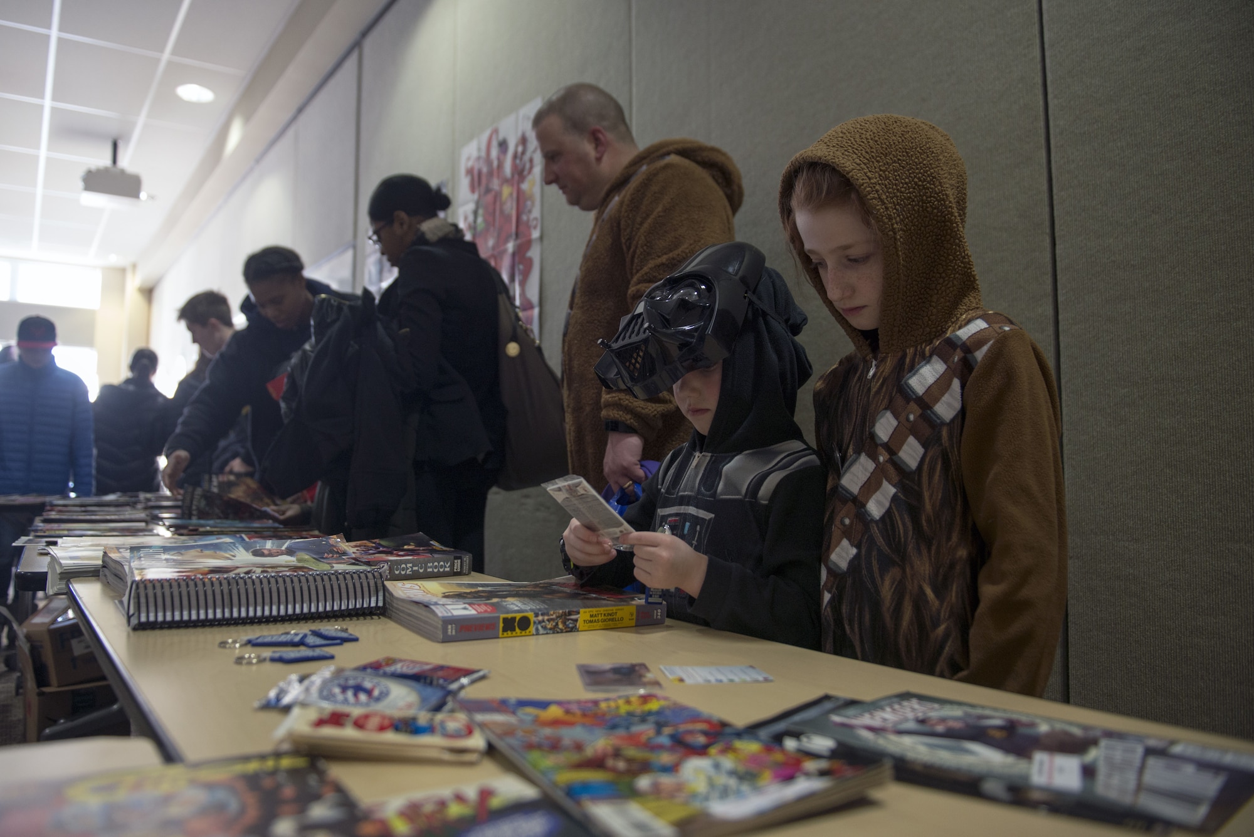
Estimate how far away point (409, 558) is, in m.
1.492
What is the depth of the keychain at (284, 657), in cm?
88.8
